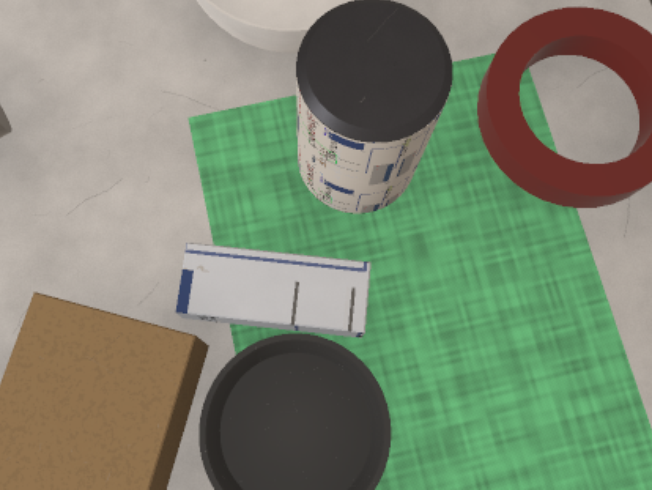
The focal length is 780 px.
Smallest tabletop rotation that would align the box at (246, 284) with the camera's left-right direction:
6°
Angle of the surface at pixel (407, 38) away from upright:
90°
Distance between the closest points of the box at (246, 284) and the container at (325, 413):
0.5 centimeters
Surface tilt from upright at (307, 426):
90°
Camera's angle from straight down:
13°
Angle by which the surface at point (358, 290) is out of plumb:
89°
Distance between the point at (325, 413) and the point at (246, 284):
7.7 centimeters
